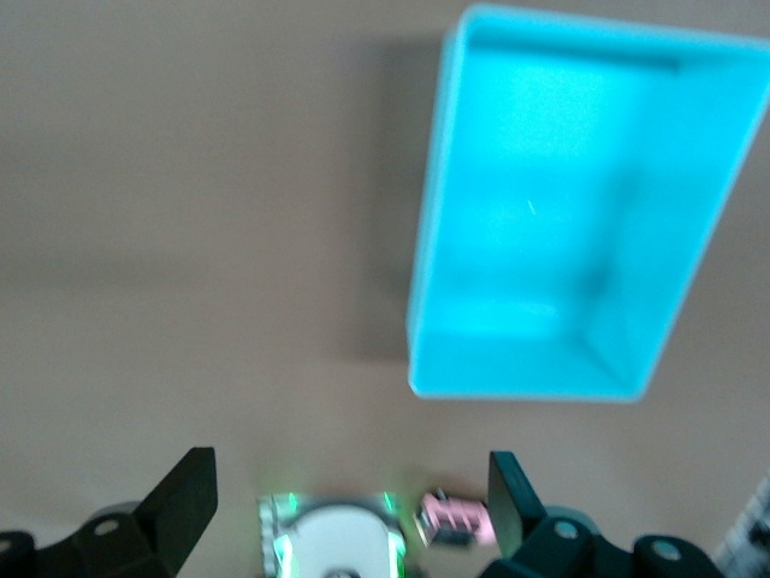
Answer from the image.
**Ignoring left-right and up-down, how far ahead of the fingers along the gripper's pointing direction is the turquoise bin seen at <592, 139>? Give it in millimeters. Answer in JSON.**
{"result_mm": 307}

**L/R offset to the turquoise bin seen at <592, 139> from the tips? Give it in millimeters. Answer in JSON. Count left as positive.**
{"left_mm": -213}

